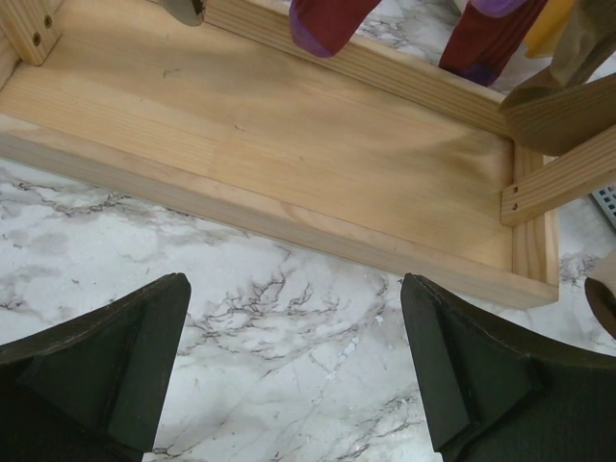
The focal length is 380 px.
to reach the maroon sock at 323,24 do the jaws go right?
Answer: yes
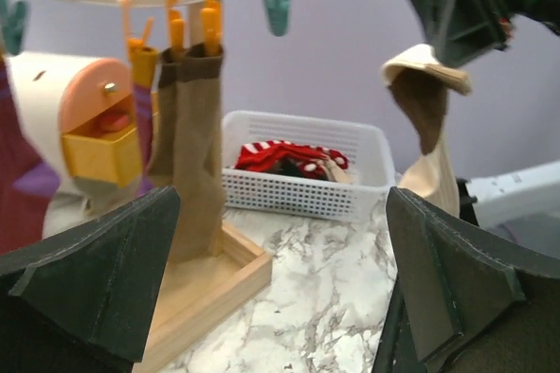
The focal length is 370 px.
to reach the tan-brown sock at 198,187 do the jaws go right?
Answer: no
